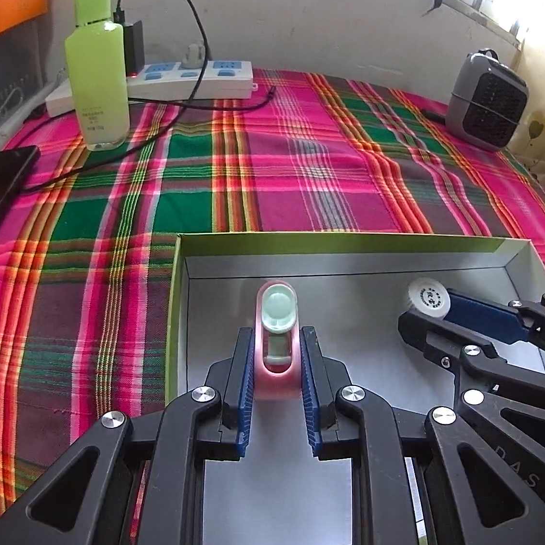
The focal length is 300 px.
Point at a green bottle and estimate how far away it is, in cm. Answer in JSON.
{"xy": [95, 45], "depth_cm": 14.3}
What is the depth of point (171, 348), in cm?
10.3
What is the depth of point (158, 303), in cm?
14.3
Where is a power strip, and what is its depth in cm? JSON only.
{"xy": [226, 79], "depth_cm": 27.1}
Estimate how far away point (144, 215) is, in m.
0.174
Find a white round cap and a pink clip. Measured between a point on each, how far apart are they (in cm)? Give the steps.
White round cap: pixel (279, 299), depth ~ 12.4 cm
Pink clip: pixel (277, 336), depth ~ 11.5 cm
Offset across the image ~ 1.4 cm
Depth offset = 12.4 - 11.5 = 0.9 cm
Total distance = sqrt(offset across the image**2 + depth offset**2) = sqrt(1.4**2 + 0.9**2) = 1.7 cm
